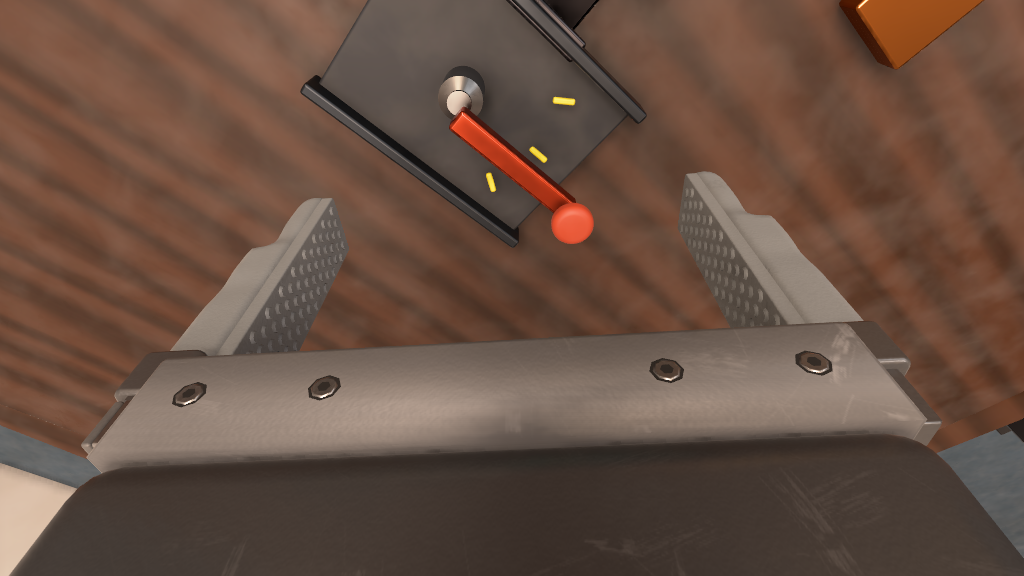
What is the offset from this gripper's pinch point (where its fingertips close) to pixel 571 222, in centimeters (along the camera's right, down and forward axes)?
(3.4, -1.2, 11.3)

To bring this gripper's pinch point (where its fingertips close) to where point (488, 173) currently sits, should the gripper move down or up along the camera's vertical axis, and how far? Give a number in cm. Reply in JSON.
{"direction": "up", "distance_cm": 5.2}

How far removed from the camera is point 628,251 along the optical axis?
387 mm

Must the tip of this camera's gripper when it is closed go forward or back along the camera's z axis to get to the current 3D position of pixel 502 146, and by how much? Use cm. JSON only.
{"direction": "forward", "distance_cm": 10.4}

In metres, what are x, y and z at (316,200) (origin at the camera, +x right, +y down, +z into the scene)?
(-0.062, -0.028, 0.156)

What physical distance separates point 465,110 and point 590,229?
0.093 metres

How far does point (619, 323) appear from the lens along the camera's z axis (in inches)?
16.97

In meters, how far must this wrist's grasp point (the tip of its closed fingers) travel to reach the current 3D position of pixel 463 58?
0.177

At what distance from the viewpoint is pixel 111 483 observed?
2.45 inches

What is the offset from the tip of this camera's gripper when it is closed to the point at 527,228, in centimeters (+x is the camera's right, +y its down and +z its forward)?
(1.3, -2.1, 21.3)

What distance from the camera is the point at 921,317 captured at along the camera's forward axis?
42.5 cm

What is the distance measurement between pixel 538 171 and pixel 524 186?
1.1 centimetres

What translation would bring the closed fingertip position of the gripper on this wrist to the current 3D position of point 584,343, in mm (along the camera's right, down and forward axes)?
(12, 33, -85)

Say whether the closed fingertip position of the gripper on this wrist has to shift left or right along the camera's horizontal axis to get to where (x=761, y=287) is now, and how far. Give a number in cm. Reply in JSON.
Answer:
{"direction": "right", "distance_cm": 5.5}

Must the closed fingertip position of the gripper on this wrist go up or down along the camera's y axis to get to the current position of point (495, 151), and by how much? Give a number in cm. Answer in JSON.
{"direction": "up", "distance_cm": 4.9}

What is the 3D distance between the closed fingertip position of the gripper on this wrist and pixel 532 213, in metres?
0.208

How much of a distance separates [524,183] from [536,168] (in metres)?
0.011

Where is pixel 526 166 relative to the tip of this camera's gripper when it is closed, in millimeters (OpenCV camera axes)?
(9, -42, 111)

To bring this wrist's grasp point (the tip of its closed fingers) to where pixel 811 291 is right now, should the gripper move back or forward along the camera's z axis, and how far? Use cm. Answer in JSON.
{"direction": "back", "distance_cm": 6.0}

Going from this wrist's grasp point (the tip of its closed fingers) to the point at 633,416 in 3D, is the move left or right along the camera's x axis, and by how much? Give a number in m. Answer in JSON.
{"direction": "right", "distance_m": 0.017}
